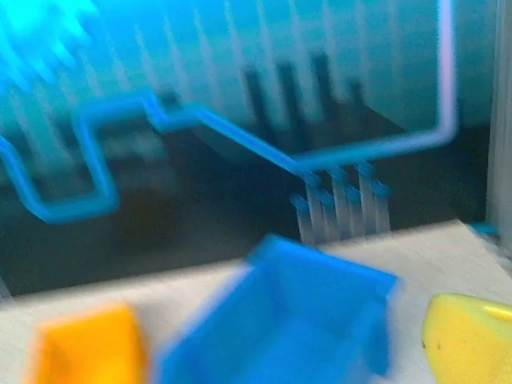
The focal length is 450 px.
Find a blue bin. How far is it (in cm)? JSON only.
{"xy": [290, 345], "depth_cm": 52.5}
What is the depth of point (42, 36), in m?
0.559
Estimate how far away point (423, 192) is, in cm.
62.8
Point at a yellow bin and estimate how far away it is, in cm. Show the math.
Location: (90, 362)
Edges: (34, 362), (146, 362)
Size in pixels = 146 − 34 = 112 px
Actual size ≈ 12.7 cm
Distance from the camera = focal length × actual size / size in pixels = 450 × 12.7 / 112 = 51.0 cm
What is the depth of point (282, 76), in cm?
56.9
